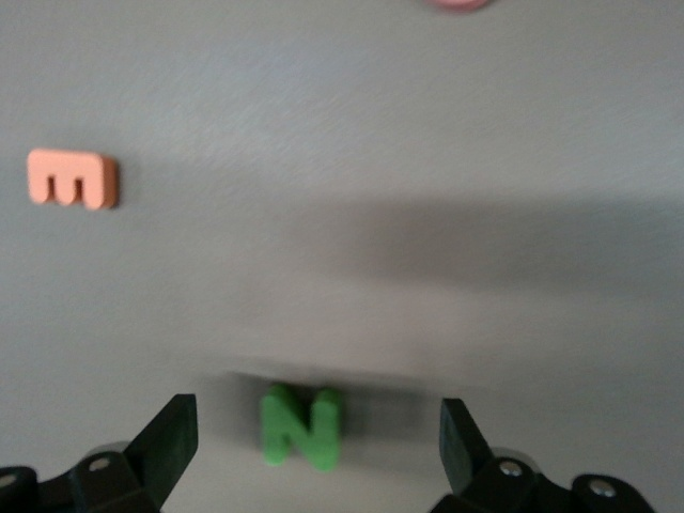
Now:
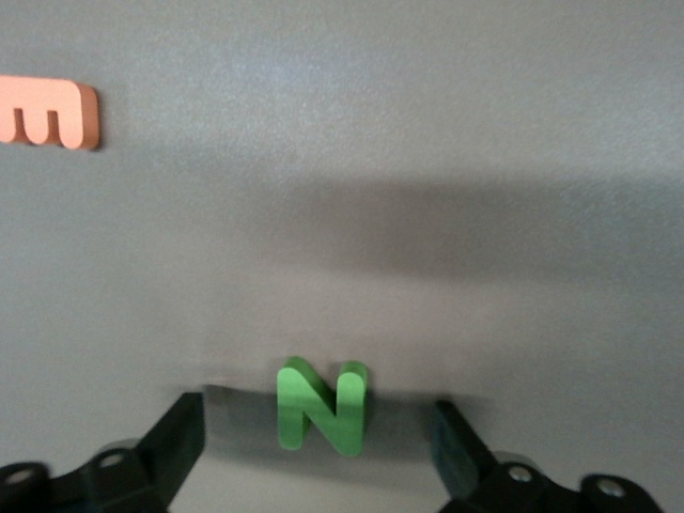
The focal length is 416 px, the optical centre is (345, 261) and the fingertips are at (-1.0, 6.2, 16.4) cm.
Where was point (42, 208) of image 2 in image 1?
[66, 256]
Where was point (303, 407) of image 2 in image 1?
[283, 430]
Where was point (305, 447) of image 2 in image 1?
[289, 459]
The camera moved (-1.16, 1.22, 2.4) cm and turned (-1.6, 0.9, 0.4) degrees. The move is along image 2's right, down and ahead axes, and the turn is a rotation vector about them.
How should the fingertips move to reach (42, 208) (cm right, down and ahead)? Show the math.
In image 1: (66, 256)
Lens distortion: small
Without the rotation = (66, 256) rotated by (1.6, -0.9, -0.4) degrees = (56, 246)
Parallax in y = 246 - 208 = 38 px
Pixels from centre = 246 - 261 = -15 px
Depth = (focal length * move down - pixels from centre * move ahead) / parallax = (416 * 1.22 - (-15) * 2.4) / 38 = (507.52 - (-36)) / 38 = 543.52 / 38 = 14.3 cm
Right of the camera ≈ -10.6 cm
Down from the camera ≈ -1.8 cm
Offset = (right, down, depth) - fingertips = (-10.6, -1.8, 14.3) - (-1.0, 6.2, 16.4) = (-9.6, -8.0, -2.1) cm
If I closed now, would that point be between the fingertips? no
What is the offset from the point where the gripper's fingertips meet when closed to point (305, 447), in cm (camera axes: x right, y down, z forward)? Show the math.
In image 1: (289, 459)
Lens distortion: small
Without the rotation = (289, 459) rotated by (1.6, -0.9, -0.4) degrees = (284, 446)
Parallax in x = 284 - 305 = -21 px
Pixels from centre = 284 - 345 = -61 px
Depth = (focal length * move right - pixels from centre * move ahead) / parallax = (416 * (-1.16) - (-61) * 2.4) / (-21) = (-482.56 - (-146.4)) / (-21) = -336.16 / (-21) = 16.0 cm
Right of the camera = (x - centre x) * depth / focal length = (305 - 345) * 16.0 / 416 = -1.5 cm
Down from the camera = (y - centre y) * depth / focal length = (447 - 261) * 16.0 / 416 = 7.2 cm
Offset = (right, down, depth) - fingertips = (-1.5, 7.2, 16.0) - (-1.0, 6.2, 16.4) = (-0.5, 1.0, -0.4) cm
If I closed now, would that point be between the fingertips? yes
